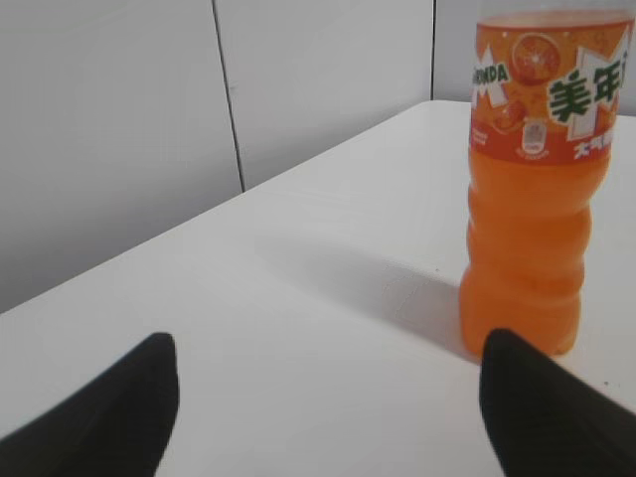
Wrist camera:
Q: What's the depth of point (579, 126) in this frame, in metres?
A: ~0.198 m
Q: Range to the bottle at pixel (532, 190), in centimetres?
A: ~21.4 cm
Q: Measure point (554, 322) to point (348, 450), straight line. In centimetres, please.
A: ~11.7 cm
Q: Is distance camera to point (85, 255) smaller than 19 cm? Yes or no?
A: No
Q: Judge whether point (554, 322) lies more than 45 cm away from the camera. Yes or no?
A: No
